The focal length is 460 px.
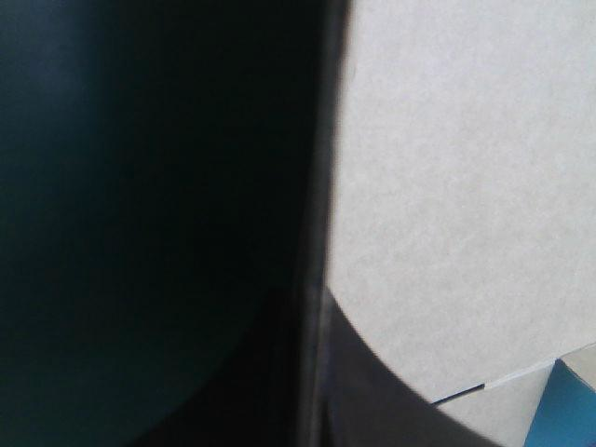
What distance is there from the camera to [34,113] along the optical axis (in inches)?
3.68

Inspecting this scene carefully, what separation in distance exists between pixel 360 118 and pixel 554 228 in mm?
131

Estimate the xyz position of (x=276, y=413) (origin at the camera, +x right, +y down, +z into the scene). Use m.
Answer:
(-0.003, 0.031, 0.066)

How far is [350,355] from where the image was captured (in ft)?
0.273

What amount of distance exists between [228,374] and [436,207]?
0.375 feet

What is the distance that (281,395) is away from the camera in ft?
0.238

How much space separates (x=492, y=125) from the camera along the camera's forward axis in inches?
6.63

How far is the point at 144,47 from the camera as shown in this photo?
0.325 ft

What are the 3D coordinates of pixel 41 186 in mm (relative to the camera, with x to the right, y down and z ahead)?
(-54, -3, 99)

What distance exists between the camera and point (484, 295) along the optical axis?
0.204 metres

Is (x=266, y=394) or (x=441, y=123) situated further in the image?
(x=441, y=123)

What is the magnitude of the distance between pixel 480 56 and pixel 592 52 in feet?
0.204

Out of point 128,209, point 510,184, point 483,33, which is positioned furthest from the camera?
point 510,184

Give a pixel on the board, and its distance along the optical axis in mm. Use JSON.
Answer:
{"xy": [466, 186], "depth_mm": 171}

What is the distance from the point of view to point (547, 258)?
0.220m

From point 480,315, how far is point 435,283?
4.1cm

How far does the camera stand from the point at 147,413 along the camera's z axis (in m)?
0.134
